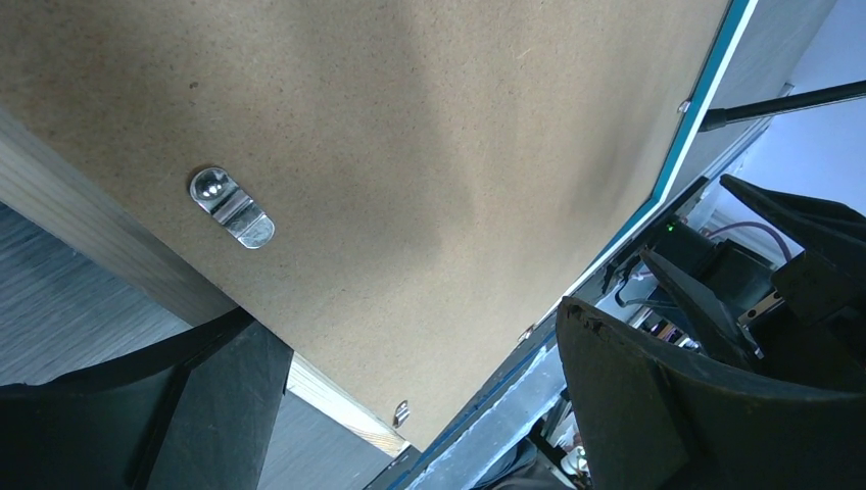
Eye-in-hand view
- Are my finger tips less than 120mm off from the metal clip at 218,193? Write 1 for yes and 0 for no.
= 1
